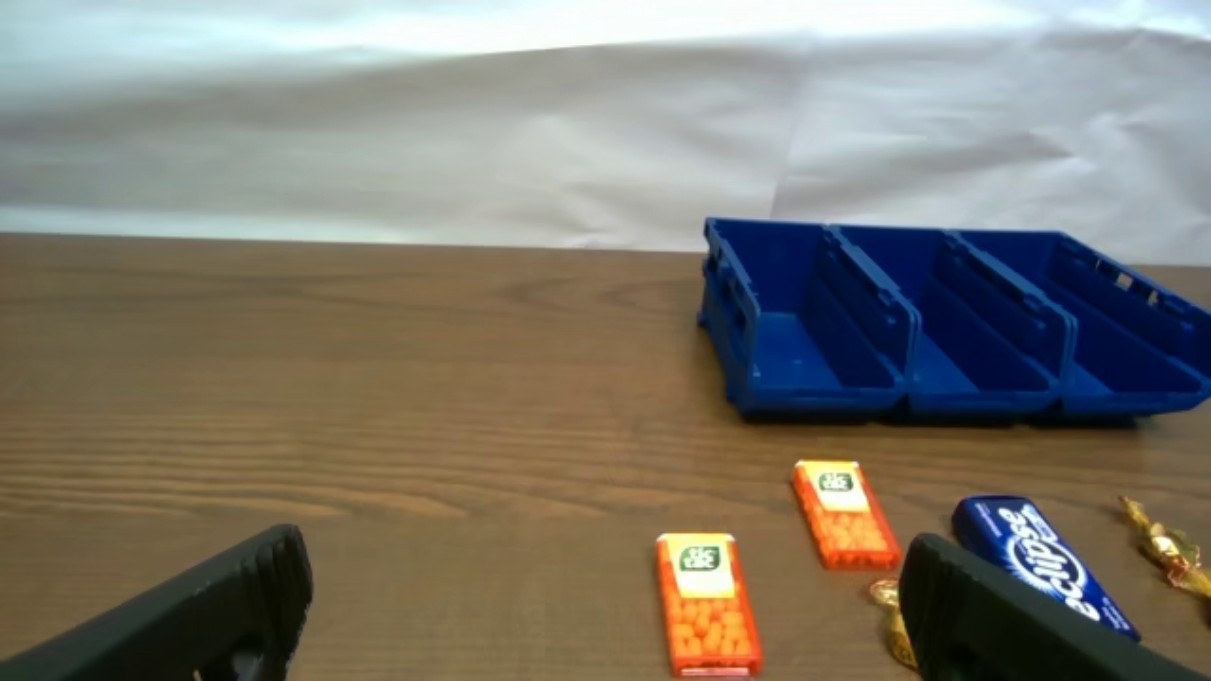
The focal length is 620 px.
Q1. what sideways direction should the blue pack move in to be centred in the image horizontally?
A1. left

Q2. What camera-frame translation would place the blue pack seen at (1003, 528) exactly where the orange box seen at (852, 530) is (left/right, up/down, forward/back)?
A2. left: 0.072 m, down: 0.003 m, forward: 0.008 m

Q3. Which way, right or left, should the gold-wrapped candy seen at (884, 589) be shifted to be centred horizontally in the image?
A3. left

